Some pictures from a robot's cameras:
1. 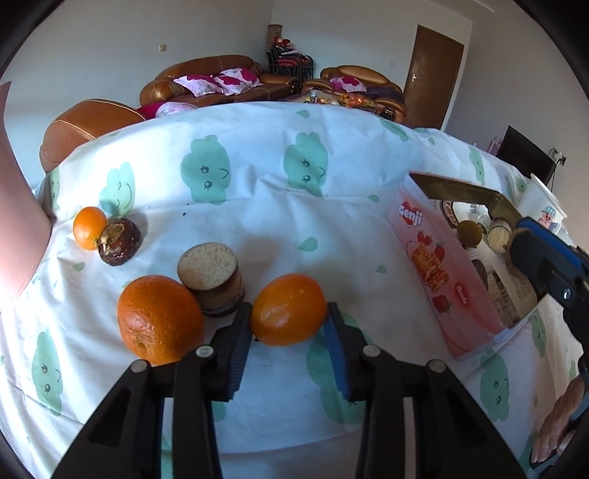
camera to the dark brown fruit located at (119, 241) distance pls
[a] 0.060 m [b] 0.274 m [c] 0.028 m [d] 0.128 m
[d]

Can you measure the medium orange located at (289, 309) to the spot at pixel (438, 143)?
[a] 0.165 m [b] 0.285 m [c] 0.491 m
[b]

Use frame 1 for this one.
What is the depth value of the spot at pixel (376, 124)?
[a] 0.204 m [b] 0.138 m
[a]

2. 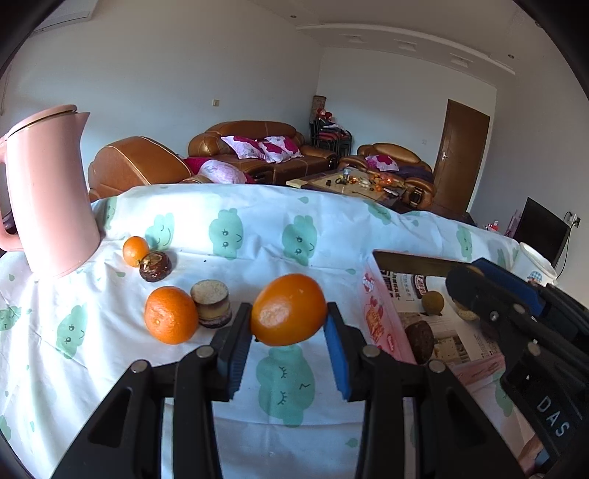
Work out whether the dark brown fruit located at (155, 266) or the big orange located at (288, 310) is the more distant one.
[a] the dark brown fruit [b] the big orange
[a]

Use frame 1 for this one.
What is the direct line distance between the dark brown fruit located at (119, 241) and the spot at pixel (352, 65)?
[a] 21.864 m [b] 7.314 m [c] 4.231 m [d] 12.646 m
[c]

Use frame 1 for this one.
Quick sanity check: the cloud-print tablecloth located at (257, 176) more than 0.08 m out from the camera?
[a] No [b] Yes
[b]

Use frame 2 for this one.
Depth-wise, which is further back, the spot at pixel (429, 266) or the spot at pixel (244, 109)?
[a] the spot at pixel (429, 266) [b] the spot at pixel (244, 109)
[b]

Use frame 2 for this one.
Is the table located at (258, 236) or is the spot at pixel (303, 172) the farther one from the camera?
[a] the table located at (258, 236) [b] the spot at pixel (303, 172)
[b]

